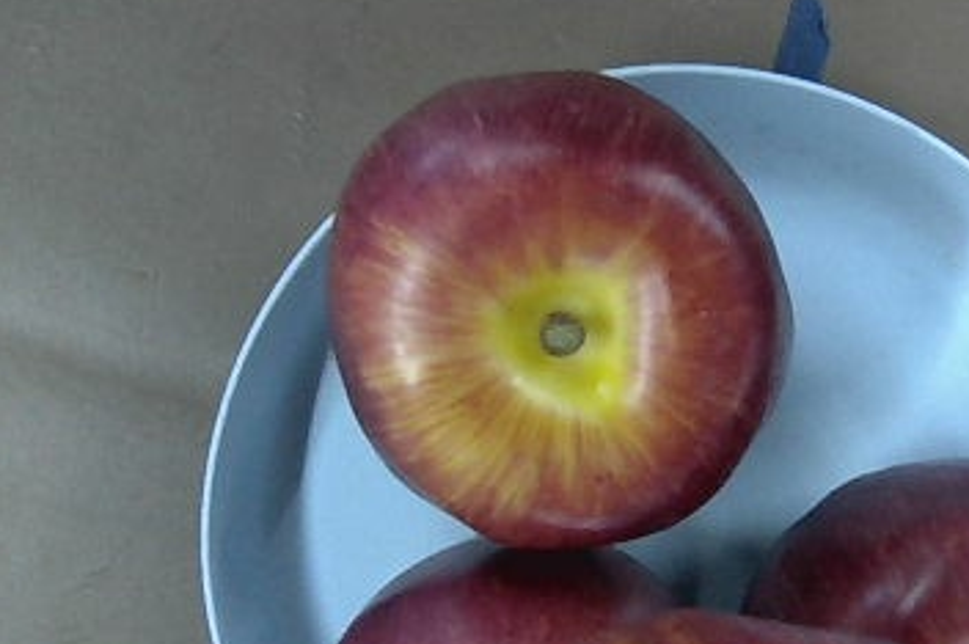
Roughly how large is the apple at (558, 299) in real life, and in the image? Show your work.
Physical span ~ 7.4 cm
Edges: (558, 72), (558, 546)
Span in pixels = 546 - 72 = 474 px
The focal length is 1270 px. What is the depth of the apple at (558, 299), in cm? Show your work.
Depth = focal length * physical span / span in pixels = 1270 * 7.4 / 474 = 19.8 cm
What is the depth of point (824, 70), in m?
0.254
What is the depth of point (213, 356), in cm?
25.9
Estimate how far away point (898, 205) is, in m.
0.247
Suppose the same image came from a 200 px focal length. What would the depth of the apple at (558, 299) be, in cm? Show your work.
Depth = focal length * physical span / span in pixels = 200 * 7.4 / 474 = 3.1 cm
